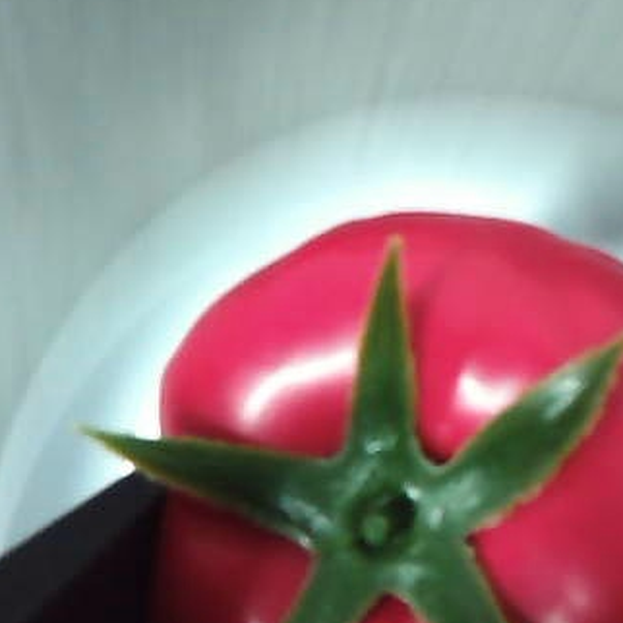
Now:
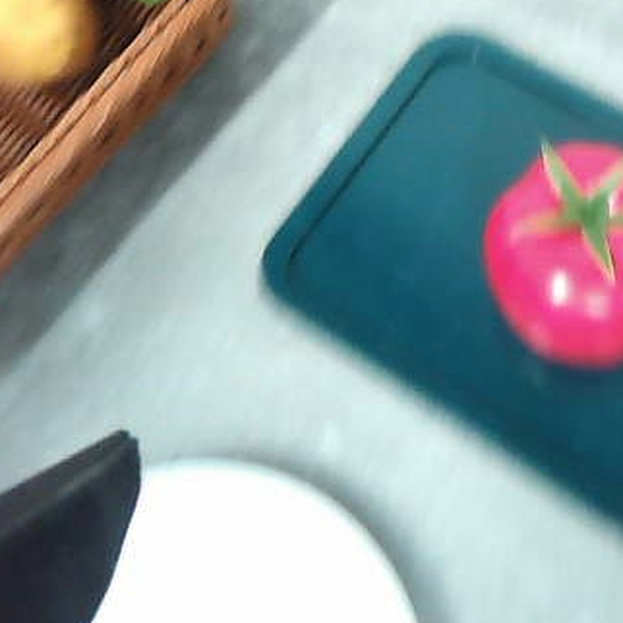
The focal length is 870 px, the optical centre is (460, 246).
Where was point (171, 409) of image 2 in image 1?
[482, 34]
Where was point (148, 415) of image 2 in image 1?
[437, 33]
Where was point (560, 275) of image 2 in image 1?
out of view
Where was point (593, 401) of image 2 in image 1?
out of view
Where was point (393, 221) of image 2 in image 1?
out of view
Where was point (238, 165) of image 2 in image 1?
out of view
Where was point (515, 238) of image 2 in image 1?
out of view
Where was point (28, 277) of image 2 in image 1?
out of view
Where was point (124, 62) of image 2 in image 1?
out of view
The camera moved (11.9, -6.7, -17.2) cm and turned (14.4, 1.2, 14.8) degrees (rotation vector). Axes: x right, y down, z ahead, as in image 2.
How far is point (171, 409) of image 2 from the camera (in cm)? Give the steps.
Same point in image 1: (482, 34)
Lens distortion: small
With the camera's turn undone = (482, 34) rotated by (-14.4, -1.2, -14.8) degrees = (438, 258)
Disparity in x = 438 − 171 = 267 px
Pixels from centre = 438 − 460 = -22 px
Depth = (focal length × move right − pixels from centre × move ahead) / disparity = (870 × 11.9 − (-22) × (-17.2)) / 267 = (10353 − 378.4) / 267 = 9974.6 / 267 = 37.4 cm
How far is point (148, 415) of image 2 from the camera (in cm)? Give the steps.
Same point in image 1: (437, 33)
Lens distortion: small
With the camera's turn undone = (437, 33) rotated by (-14.4, -1.2, -14.8) degrees = (395, 268)
Disparity in x = 395 − 148 = 247 px
Pixels from centre = 395 − 460 = -65 px
Depth = (focal length × move right − pixels from centre × move ahead) / disparity = (870 × 11.9 − (-65) × (-17.2)) / 247 = (10353 − 1118) / 247 = 9235 / 247 = 37.4 cm
